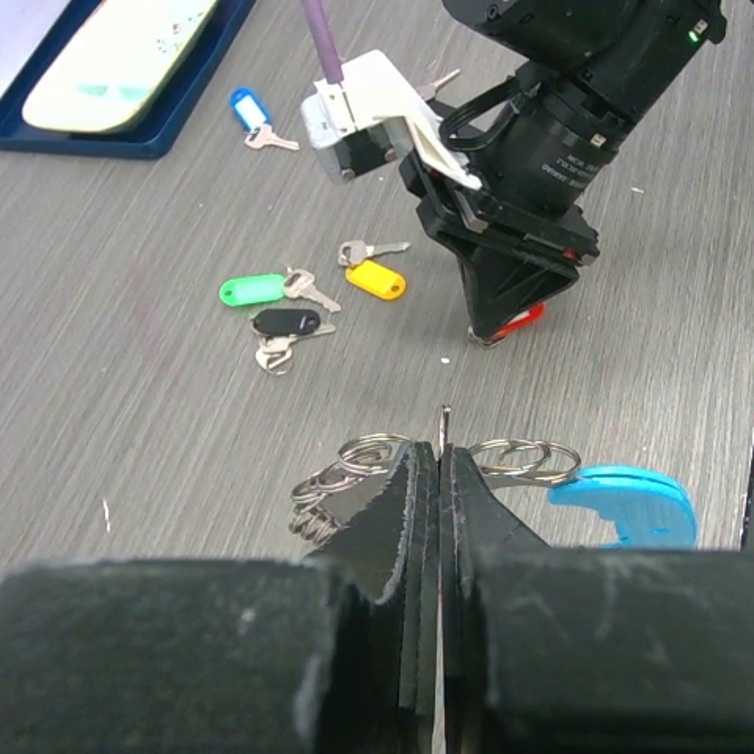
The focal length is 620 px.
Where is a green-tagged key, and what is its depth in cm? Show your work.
Pixel: (263, 289)
Endpoints: (220, 294), (284, 287)
Span in pixels = sqrt((284 - 220)**2 + (294 - 287)**2) = 64 px
Physical span ~ 4.7 cm
Distance = focal length * physical span / span in pixels = 620 * 4.7 / 64 = 45.5 cm
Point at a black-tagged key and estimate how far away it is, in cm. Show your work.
Pixel: (272, 322)
Endpoints: (253, 323), (319, 323)
Span in pixels = 319 - 253 = 66 px
Physical span ~ 4.7 cm
Distance = focal length * physical span / span in pixels = 620 * 4.7 / 66 = 44.2 cm
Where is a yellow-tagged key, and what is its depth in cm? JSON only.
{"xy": [371, 275], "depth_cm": 43.4}
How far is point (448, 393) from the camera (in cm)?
38.9
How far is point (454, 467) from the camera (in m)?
0.12
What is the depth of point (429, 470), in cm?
12.1
